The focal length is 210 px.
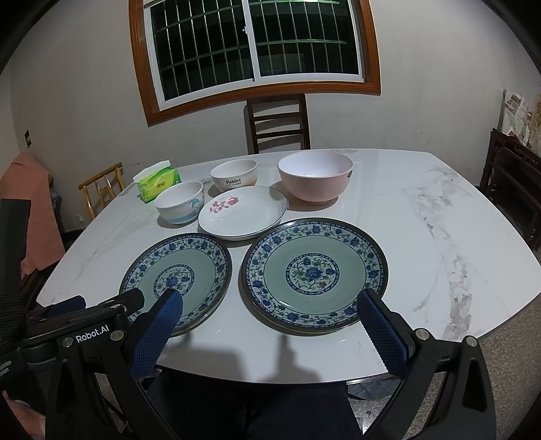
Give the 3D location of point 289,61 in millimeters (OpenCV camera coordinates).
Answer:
(133, -1098, 1023)

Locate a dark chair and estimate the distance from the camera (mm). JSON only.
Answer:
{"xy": [277, 122], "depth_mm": 1131}

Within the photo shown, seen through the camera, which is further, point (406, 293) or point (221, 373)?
point (406, 293)

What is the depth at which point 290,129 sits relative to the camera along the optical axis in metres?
1.159

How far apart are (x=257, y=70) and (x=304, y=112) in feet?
1.369

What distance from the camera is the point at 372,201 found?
401mm

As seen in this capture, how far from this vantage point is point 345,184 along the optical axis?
0.361m

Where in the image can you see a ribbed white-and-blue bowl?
(179, 201)

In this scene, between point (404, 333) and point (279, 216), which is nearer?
point (404, 333)

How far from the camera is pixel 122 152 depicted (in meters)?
1.207

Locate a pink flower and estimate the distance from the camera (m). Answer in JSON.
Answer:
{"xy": [233, 201], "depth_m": 0.444}

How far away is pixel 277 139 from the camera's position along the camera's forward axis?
1.198 m

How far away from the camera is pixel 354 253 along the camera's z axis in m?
0.285

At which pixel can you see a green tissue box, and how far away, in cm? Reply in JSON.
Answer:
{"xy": [159, 184], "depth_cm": 55.1}

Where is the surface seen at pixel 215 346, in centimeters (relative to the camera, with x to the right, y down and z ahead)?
(-6.4, 13.6, 21.2)

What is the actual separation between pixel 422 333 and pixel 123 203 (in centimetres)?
79.2

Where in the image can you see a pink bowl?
[315,176]

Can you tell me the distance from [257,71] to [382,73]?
798mm

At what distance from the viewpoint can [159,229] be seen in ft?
1.388

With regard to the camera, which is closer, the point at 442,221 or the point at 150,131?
the point at 442,221

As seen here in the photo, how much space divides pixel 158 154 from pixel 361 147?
1392 millimetres

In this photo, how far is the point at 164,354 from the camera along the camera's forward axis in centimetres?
20.2

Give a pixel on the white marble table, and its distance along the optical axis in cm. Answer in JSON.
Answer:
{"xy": [440, 237], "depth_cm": 28.8}
